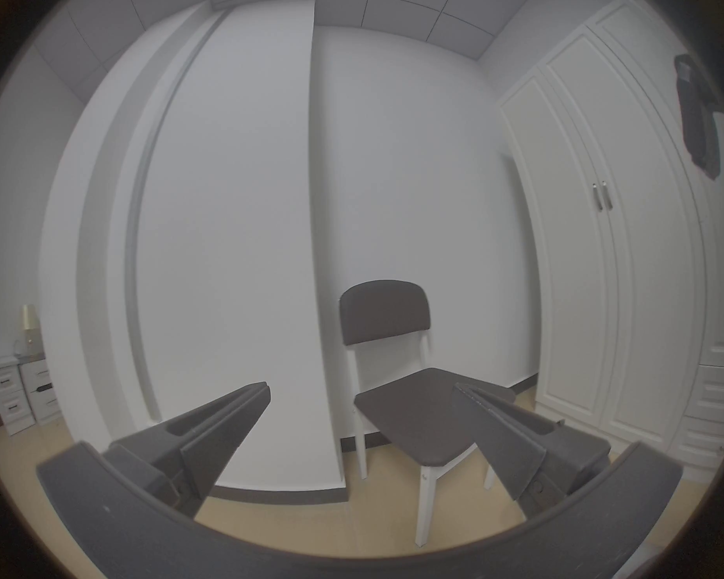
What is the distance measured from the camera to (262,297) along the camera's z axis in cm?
51.5

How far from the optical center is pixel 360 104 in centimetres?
86.9

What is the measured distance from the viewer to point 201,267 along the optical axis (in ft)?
1.572

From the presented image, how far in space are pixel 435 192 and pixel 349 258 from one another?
565mm

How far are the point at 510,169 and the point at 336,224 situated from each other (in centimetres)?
126.5

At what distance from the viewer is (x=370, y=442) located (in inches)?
33.15

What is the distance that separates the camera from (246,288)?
1.662 feet

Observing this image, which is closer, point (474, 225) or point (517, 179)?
point (474, 225)

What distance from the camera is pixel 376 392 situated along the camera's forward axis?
62.6 centimetres

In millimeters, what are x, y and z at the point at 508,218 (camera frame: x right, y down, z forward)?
(894, -427, 1033)

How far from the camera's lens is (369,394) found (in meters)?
0.616

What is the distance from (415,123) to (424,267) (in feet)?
2.742

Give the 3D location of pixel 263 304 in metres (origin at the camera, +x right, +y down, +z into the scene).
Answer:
(-0.268, 0.040, 0.515)

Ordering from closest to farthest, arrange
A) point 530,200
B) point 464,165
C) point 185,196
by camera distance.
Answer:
point 185,196, point 530,200, point 464,165

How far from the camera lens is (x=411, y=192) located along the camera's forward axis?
909 millimetres

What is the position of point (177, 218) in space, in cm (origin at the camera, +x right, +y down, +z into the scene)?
(-56.0, -21.4, 46.1)

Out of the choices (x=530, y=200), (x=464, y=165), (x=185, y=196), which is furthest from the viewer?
(x=464, y=165)

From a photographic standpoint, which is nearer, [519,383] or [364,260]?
[364,260]

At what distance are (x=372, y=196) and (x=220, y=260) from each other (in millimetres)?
677

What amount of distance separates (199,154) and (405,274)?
3.032ft

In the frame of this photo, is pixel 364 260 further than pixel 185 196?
Yes

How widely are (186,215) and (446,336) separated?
1144 millimetres

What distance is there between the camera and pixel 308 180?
21.39 inches
